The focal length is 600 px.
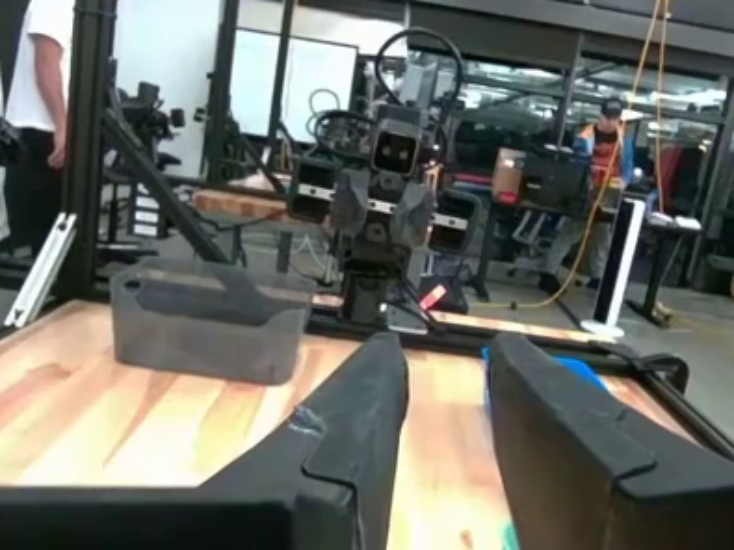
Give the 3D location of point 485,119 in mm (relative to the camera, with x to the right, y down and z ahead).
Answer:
(764, -994, 3819)

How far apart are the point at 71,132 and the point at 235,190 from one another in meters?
1.24

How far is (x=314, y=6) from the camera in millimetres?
3641

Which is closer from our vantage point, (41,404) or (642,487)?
(642,487)

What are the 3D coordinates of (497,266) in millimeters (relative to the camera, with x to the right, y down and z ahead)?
(901, -59, 4146)

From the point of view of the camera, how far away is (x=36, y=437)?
1.521ft

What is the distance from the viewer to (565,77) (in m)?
3.73

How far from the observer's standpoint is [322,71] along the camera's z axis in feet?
10.41

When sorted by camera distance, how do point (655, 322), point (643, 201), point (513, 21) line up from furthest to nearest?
point (655, 322) → point (513, 21) → point (643, 201)

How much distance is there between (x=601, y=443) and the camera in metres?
0.07

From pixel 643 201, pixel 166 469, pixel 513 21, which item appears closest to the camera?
pixel 166 469

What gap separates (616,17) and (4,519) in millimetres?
4264

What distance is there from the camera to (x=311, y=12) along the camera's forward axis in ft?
11.90

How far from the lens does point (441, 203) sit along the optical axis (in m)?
0.60

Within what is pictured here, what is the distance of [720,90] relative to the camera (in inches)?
149.10

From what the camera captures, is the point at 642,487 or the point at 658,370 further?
the point at 658,370

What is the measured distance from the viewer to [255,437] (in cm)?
51.0

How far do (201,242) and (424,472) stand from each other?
1.356ft

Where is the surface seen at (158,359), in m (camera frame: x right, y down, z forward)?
(-0.203, 0.083, 0.605)

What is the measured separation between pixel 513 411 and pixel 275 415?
485 millimetres

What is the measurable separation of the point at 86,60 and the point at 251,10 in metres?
2.34

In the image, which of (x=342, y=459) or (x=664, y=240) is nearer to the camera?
(x=342, y=459)

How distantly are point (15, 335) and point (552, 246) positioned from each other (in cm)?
346.6
